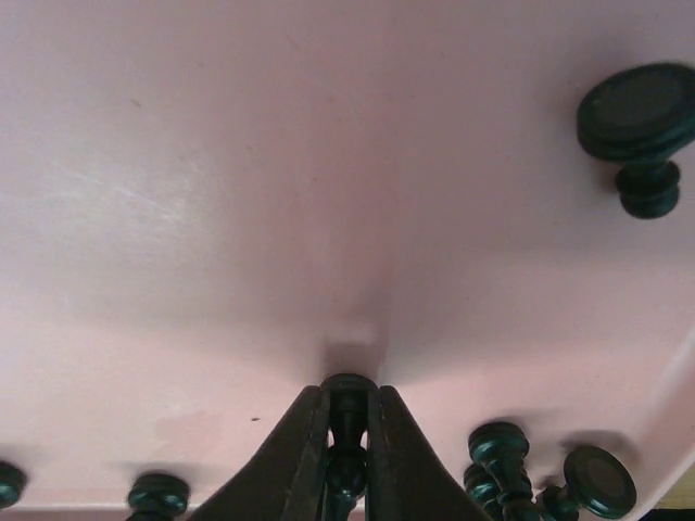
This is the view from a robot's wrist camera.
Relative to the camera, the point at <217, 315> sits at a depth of 9.0 cm.
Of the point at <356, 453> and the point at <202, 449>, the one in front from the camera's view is the point at <356, 453>.
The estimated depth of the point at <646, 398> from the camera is 10.7 cm.
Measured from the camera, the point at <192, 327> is 9.1 cm away.
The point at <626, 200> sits 7.1 cm from the camera.
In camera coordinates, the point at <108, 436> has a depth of 11.3 cm.
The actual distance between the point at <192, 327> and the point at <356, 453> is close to 4.3 cm.
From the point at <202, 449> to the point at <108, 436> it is 2.5 cm.
